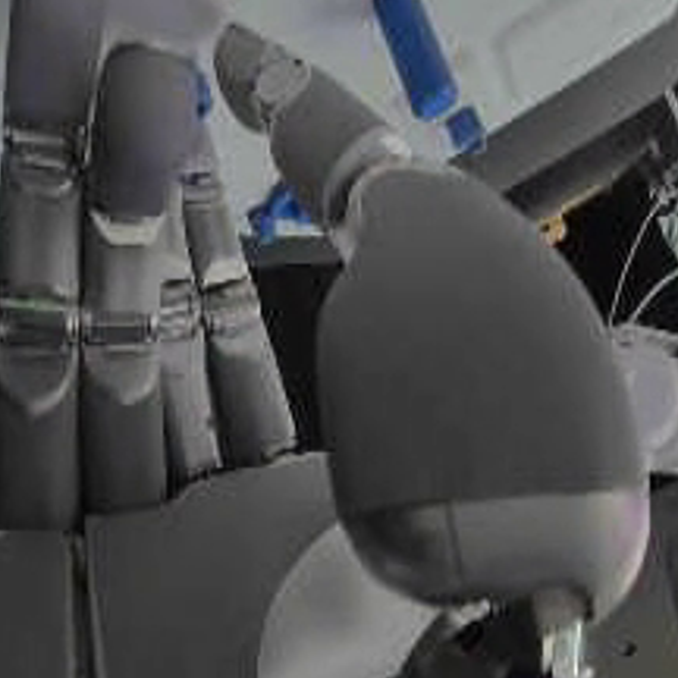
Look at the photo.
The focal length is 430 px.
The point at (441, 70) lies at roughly 4.5 inches from the camera.
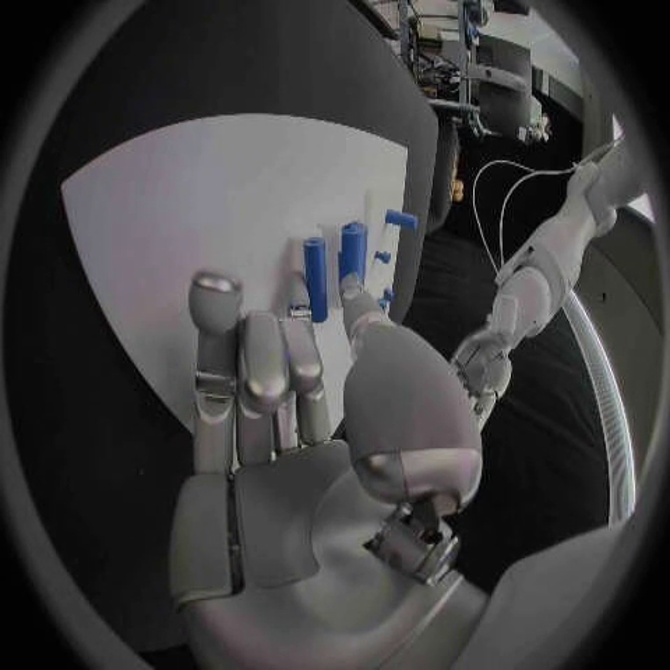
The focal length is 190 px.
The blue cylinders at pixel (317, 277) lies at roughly 5.2 inches from the camera.
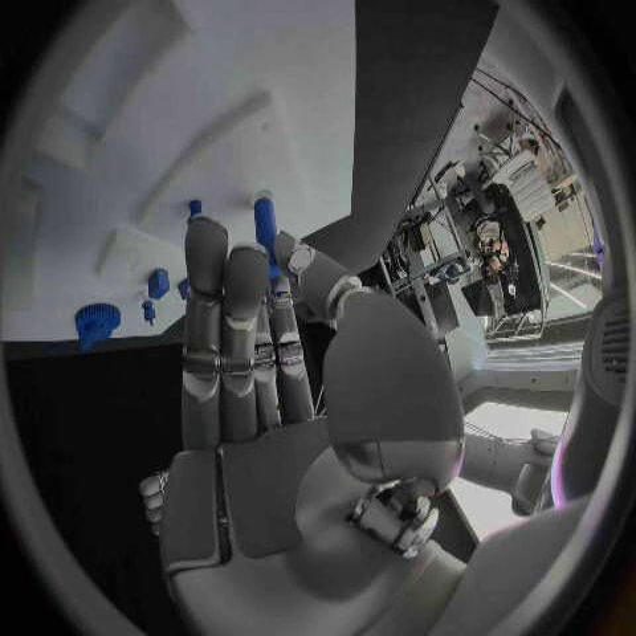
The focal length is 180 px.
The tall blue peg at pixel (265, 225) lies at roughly 4.6 inches from the camera.
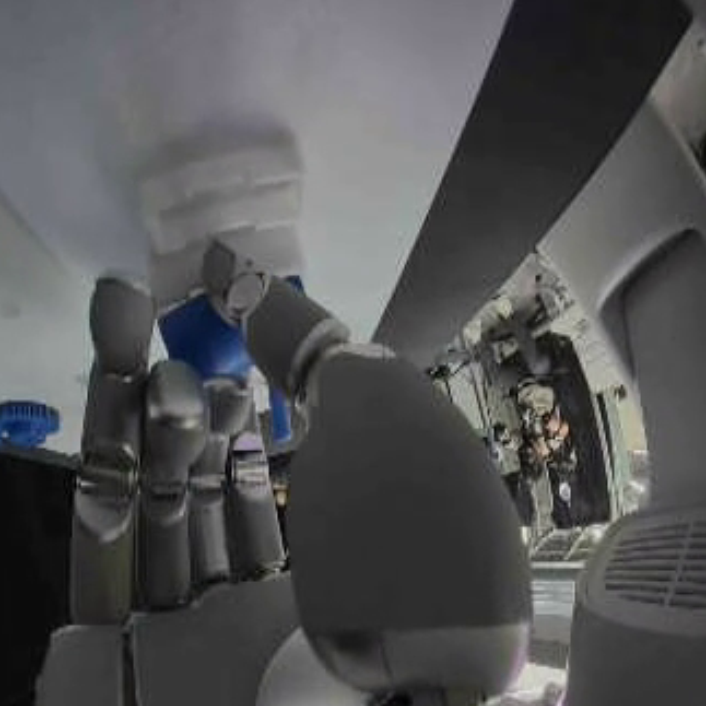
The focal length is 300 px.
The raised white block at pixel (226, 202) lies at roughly 3.9 inches from the camera.
